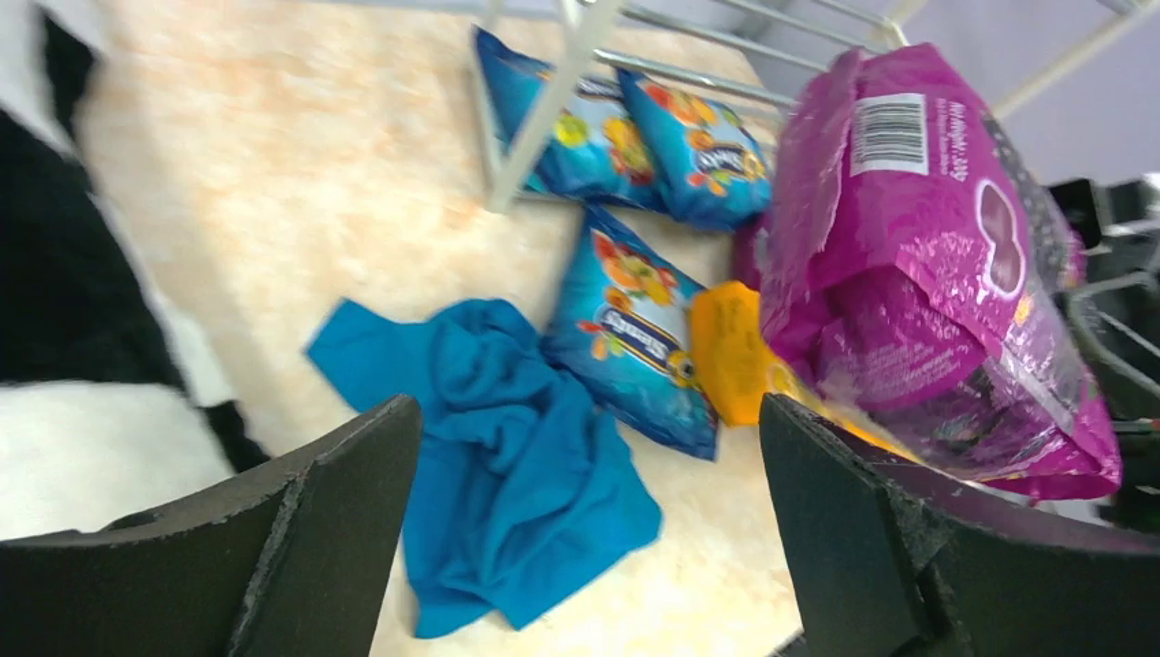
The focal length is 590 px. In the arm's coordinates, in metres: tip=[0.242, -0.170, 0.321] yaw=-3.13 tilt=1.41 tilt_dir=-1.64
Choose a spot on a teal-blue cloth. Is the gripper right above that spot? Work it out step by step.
Teal-blue cloth: at (534, 507)
Where the gripper would land: (390, 565)
Offset right in the picture ≈ 0.076 m
Offset up in the picture ≈ 0.034 m
Picture right, in the arm's axes = (cos(yaw), sin(yaw)) = (cos(-3.13), sin(-3.13)) = (-1.000, -0.012)
Picture up, in the arm's axes = (-sin(yaw), cos(yaw)) = (0.012, -1.000)
Move = offset right × picture right + offset up × picture up = 0.076 × (-1.000, -0.012) + 0.034 × (0.012, -1.000) = (-0.076, -0.035) m
New position = tip + move = (0.242, -0.170) + (-0.076, -0.035) = (0.166, -0.205) m
Length of the move = √((-0.076)² + (-0.035)²) = 0.084 m
Lined up (within 0.02 m)? 0.084 ≥ 0.02, so no
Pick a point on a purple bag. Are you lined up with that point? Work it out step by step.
Purple bag: at (911, 320)
Where the gripper would land: (390, 565)
Offset right in the picture ≈ 0.089 m
Offset up in the picture ≈ 0.031 m
Picture right, in the arm's axes = (cos(yaw), sin(yaw)) = (cos(-3.13), sin(-3.13)) = (-1.000, -0.012)
Picture up, in the arm's axes = (-sin(yaw), cos(yaw)) = (0.012, -1.000)
Move = offset right × picture right + offset up × picture up = 0.089 × (-1.000, -0.012) + 0.031 × (0.012, -1.000) = (-0.089, -0.032) m
New position = tip + move = (0.242, -0.170) + (-0.089, -0.032) = (0.153, -0.202) m
Length of the move = √((-0.089)² + (-0.032)²) = 0.095 m
Lined up (within 0.02 m)? 0.095 ≥ 0.02, so no
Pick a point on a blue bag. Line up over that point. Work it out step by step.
Blue bag: at (617, 329)
Where the gripper would land: (390, 565)
Offset right in the picture ≈ 0.145 m
Offset up in the picture ≈ 0.188 m
Picture right, in the arm's axes = (cos(yaw), sin(yaw)) = (cos(-3.13), sin(-3.13)) = (-1.000, -0.012)
Picture up, in the arm's axes = (-sin(yaw), cos(yaw)) = (0.012, -1.000)
Move = offset right × picture right + offset up × picture up = 0.145 × (-1.000, -0.012) + 0.188 × (0.012, -1.000) = (-0.143, -0.190) m
New position = tip + move = (0.242, -0.170) + (-0.143, -0.190) = (0.099, -0.360) m
Length of the move = √((-0.143)² + (-0.190)²) = 0.238 m
Already lined up (within 0.02 m)? 0.238 ≥ 0.02, so no
